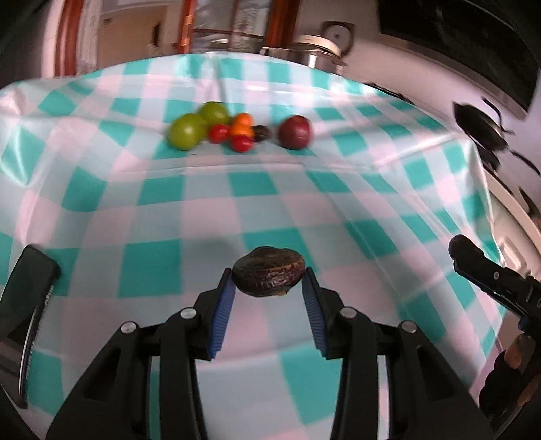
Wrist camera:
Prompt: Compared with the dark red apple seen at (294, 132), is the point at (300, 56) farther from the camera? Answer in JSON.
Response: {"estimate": true}

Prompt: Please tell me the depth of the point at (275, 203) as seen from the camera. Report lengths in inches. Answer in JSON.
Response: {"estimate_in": 9.3}

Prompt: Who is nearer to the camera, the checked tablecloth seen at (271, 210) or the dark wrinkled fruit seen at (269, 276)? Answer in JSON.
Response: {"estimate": "dark wrinkled fruit"}

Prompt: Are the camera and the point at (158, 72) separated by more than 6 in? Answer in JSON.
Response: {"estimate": true}

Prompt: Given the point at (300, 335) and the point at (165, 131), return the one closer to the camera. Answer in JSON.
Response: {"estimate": "point at (300, 335)"}

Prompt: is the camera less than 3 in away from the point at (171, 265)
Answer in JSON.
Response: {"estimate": false}

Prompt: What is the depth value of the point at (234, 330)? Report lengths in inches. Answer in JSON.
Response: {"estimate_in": 5.0}

